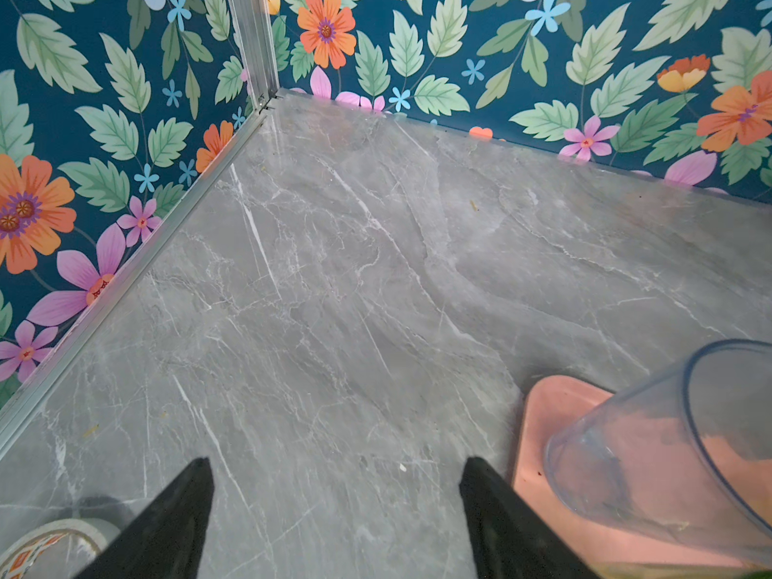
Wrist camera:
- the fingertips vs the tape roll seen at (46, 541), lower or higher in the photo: higher
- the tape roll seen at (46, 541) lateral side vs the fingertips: left
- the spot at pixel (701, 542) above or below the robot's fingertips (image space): below
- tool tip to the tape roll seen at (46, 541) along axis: 0.07 meters
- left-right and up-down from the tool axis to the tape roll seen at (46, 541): 0.20 meters to the left and 0.16 meters down
